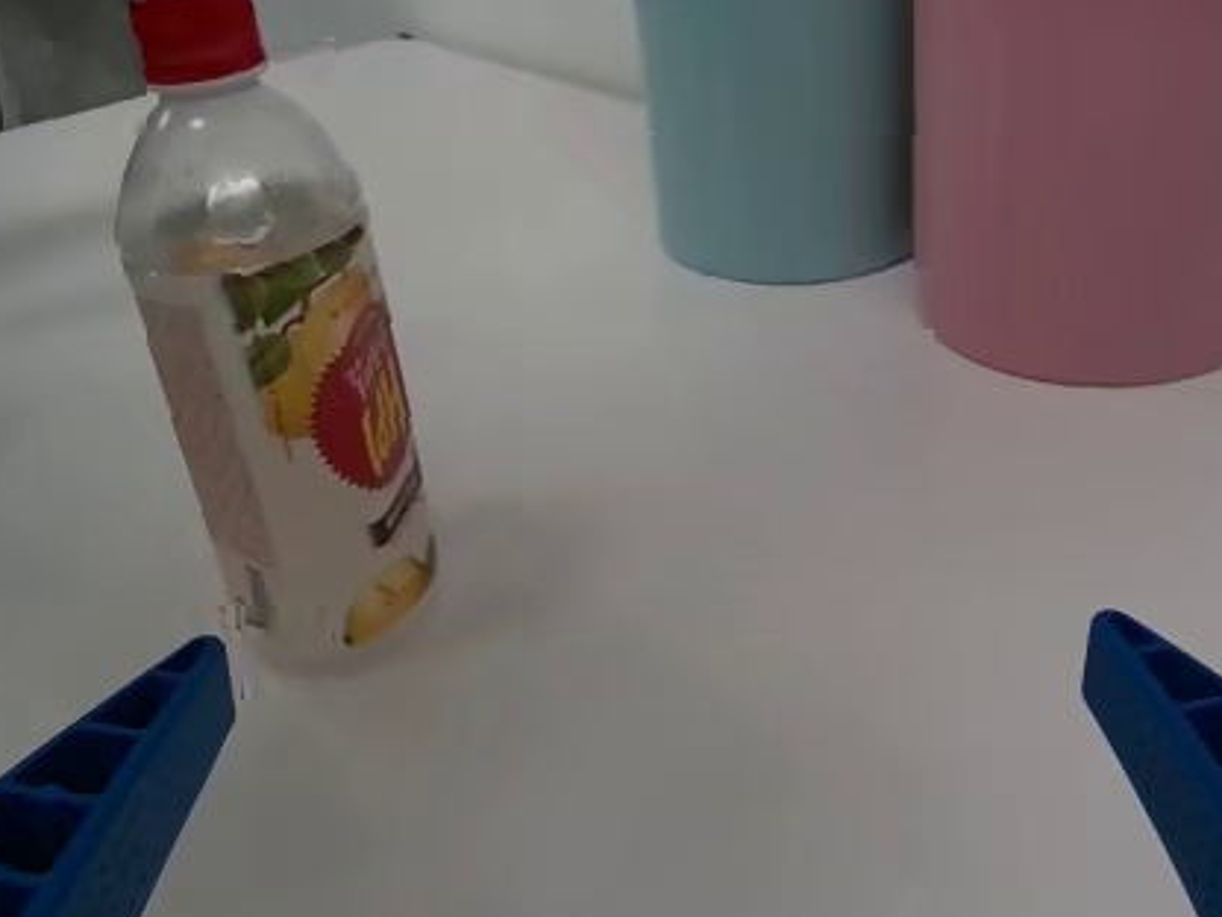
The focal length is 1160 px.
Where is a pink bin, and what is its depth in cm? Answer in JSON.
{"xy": [1105, 33], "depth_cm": 41.2}
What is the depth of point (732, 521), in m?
0.418
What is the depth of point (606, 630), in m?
0.374
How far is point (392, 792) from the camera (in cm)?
32.2
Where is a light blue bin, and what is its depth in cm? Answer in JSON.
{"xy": [774, 13], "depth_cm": 52.2}
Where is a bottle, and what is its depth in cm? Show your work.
Pixel: (254, 280)
Endpoints: (154, 353), (379, 283)
Span in pixels = sqrt((379 - 154)^2 + (353 - 283)^2) = 236 px
True span ≈ 6.4 cm
Distance = focal length * true span / span in pixels = 1160 * 6.4 / 236 = 31.5 cm
